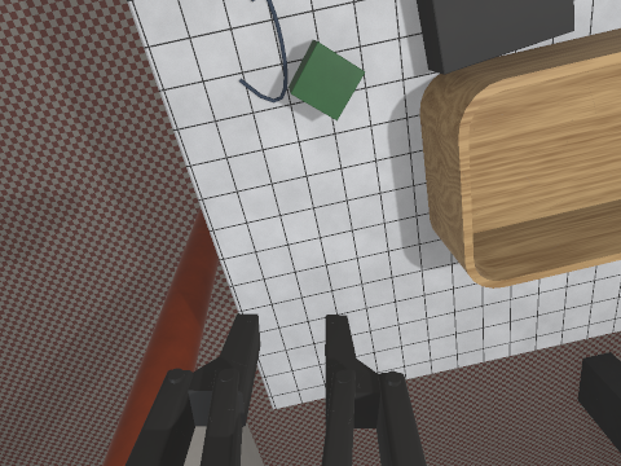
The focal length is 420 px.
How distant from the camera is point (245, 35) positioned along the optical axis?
339mm

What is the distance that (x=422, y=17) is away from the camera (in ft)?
1.10

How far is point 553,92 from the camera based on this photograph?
1.236ft

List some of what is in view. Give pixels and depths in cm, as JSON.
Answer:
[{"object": "block", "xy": [325, 80], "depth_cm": 32.0}, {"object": "bin", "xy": [584, 149], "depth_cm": 40.4}]

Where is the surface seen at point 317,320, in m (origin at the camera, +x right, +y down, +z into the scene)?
(0.008, 0.098, 0.473)

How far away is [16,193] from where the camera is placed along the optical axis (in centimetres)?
124.6

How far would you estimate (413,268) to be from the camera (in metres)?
0.45

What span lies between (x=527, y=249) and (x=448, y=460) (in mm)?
1957

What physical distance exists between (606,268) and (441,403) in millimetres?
1510

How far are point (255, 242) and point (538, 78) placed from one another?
277mm

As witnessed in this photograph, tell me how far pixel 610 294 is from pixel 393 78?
0.37 meters

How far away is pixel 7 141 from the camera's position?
1180 millimetres

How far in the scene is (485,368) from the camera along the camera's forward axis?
1729mm

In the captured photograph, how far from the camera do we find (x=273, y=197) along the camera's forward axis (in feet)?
1.32

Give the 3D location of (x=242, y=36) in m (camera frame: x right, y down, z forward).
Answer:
(-0.054, -0.157, 0.340)
